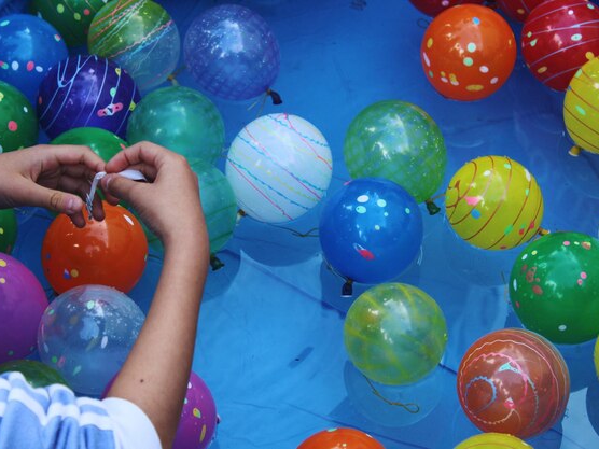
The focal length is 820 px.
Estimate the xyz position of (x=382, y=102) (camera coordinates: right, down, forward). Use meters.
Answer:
(0.27, -0.39, 2.64)

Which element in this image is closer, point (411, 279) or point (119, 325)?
point (119, 325)

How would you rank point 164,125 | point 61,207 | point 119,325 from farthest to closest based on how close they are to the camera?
point 164,125 → point 119,325 → point 61,207

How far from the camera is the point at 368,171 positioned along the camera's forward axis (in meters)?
2.58

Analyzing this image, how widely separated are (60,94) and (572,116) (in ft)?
5.46

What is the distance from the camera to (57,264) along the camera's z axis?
2336 millimetres

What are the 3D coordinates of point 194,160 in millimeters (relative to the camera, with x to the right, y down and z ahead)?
(-321, -194, 2485)

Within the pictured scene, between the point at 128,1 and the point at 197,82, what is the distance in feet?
1.20

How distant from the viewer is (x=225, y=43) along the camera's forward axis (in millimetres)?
2728

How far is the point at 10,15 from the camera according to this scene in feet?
9.31

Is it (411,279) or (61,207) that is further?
(411,279)

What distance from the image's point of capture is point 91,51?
9.40 feet

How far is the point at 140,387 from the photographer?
891 millimetres

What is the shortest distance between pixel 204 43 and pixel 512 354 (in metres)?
1.45

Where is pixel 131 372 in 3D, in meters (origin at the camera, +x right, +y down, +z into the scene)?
(-0.19, 0.16, 0.90)

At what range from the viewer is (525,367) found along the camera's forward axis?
6.89ft

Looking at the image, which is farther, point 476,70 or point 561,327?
point 476,70

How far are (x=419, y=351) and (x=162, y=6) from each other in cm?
168

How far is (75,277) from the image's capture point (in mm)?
2323

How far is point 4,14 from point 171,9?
0.66 metres

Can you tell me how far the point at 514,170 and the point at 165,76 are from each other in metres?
1.29

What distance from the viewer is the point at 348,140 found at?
2.66 meters

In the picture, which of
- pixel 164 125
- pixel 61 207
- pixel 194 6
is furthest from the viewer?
pixel 194 6
